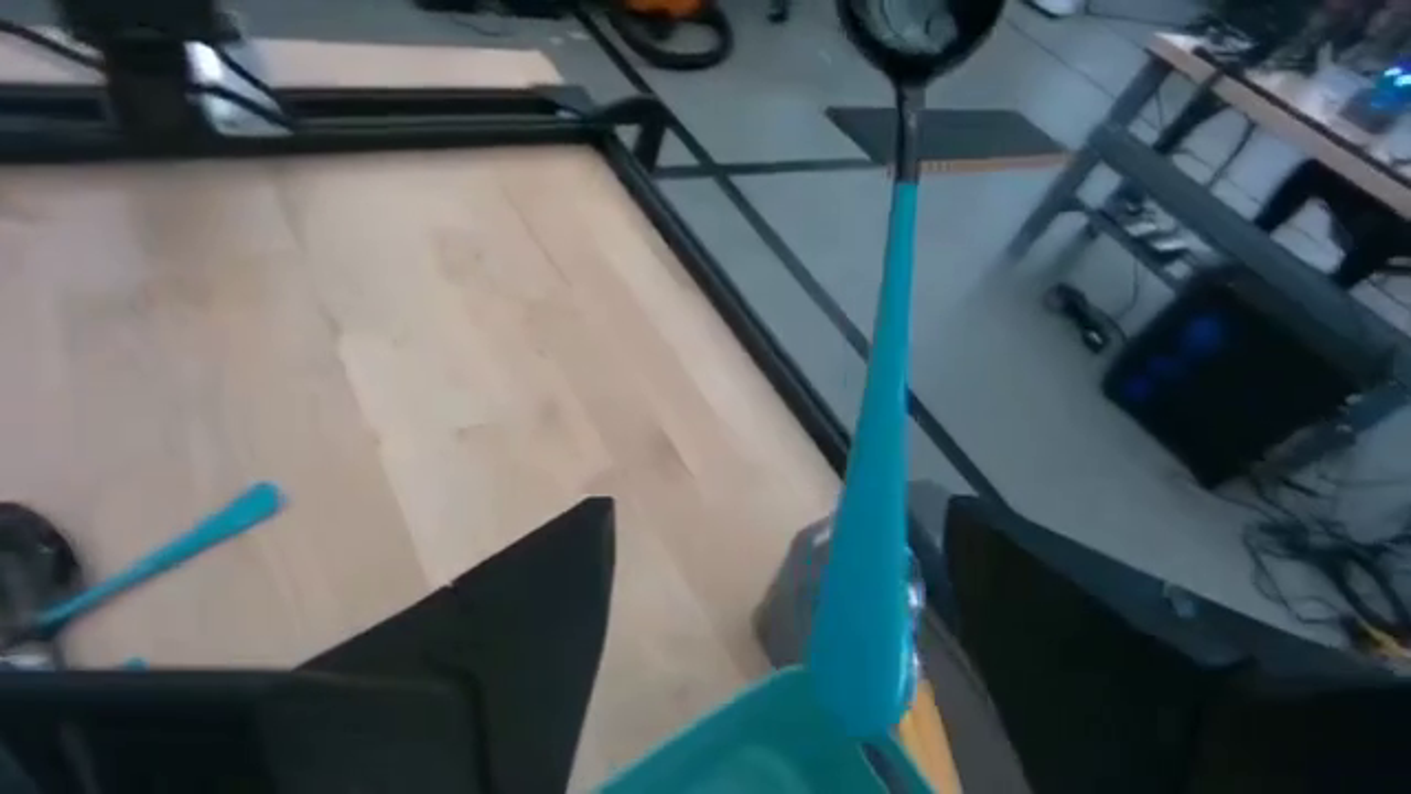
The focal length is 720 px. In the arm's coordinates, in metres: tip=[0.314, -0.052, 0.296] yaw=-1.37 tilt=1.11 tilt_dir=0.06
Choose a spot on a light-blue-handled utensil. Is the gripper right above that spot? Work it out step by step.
Light-blue-handled utensil: pixel (887, 420)
Going straight down, the gripper lands: below the image
Offset right in the image ≈ 0.028 m
Offset up in the image ≈ 0.034 m
Image right, in the arm's axes = (cos(yaw), sin(yaw)) = (cos(-1.37), sin(-1.37)) = (0.199, -0.980)
Image up, in the arm's axes = (-sin(yaw), cos(yaw)) = (0.980, 0.199)
Move = offset right × image right + offset up × image up = 0.028 × (0.199, -0.980) + 0.034 × (0.980, 0.199) = (0.039, -0.021) m
New position = tip + move = (0.314, -0.052) + (0.039, -0.021) = (0.353, -0.073) m
Length of the move = √(0.039² + (-0.021)²) = 0.044 m
Lined up (within 0.02 m)? 0.044 ≥ 0.02, so no
